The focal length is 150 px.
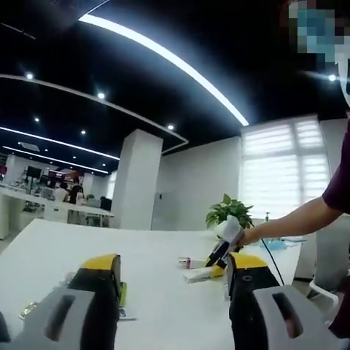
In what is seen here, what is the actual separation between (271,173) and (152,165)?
7.746 ft

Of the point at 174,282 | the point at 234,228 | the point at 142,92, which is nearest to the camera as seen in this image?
the point at 174,282

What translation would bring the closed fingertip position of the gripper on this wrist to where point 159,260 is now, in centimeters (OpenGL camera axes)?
(-5.3, -27.8, -42.5)

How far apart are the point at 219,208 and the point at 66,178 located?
4691mm

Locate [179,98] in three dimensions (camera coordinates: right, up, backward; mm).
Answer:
(77, 1361, -2518)

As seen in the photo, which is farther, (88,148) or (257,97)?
(88,148)

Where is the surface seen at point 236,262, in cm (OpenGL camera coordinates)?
(4.2, -5.8, -8.7)

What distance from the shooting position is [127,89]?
7.571 ft

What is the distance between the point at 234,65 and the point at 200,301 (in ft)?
8.015

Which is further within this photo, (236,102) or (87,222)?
(87,222)

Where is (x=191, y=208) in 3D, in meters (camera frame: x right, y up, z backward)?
(0.374, -0.718, -3.285)

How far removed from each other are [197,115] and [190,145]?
1101mm

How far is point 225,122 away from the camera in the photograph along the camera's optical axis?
9.722 ft

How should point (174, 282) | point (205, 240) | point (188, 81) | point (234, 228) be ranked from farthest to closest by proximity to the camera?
point (188, 81) > point (205, 240) > point (234, 228) > point (174, 282)

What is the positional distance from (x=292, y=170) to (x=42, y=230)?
118.78 inches

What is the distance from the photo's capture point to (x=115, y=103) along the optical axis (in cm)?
260.6

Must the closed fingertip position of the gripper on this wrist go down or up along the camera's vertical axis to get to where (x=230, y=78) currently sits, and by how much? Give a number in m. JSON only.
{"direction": "up", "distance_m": 1.525}

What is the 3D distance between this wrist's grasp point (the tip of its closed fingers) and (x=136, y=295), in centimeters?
26.2

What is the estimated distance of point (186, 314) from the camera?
0.206 metres

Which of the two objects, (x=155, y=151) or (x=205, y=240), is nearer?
(x=205, y=240)

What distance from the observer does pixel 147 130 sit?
141.79 inches

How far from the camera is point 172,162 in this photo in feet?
13.892

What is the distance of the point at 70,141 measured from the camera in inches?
159.20

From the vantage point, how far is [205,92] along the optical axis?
229.4cm

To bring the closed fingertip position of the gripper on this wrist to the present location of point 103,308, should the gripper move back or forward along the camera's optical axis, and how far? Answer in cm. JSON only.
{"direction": "back", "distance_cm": 7.3}

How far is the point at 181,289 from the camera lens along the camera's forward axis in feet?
1.035

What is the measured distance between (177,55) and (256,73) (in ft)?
4.018
